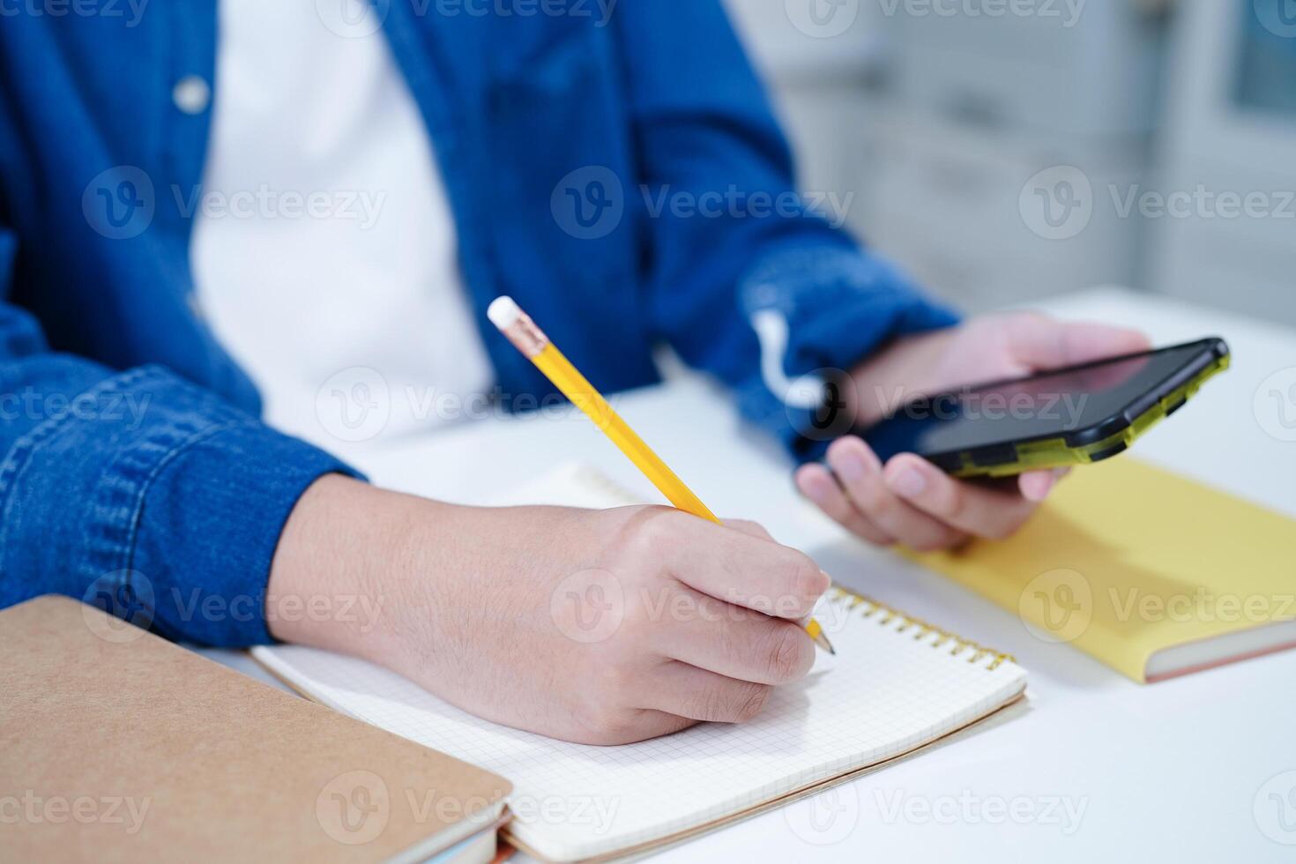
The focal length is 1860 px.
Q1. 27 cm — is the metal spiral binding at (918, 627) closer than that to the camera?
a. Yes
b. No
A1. b

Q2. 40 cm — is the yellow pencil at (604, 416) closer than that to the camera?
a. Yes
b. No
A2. b

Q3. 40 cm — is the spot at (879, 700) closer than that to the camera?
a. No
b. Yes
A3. a

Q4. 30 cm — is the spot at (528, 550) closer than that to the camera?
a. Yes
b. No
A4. b

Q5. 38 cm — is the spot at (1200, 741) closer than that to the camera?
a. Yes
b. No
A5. b

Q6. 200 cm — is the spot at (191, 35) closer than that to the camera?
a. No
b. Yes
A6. b

